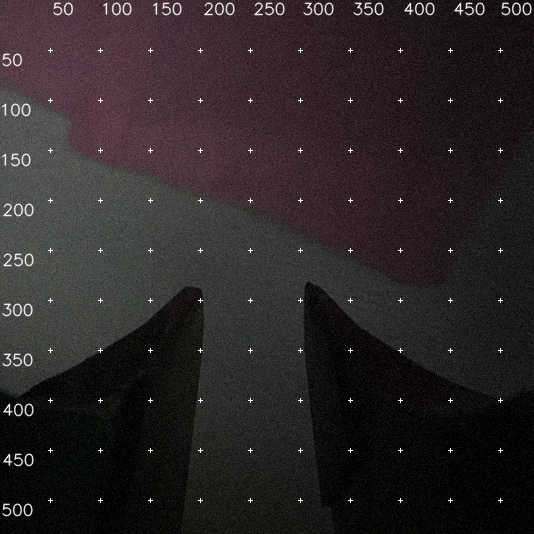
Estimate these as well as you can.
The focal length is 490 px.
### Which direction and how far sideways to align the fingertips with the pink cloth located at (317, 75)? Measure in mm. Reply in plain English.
About 29 mm to the right.

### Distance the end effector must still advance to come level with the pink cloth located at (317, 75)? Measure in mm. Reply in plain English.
That'd be 119 mm.

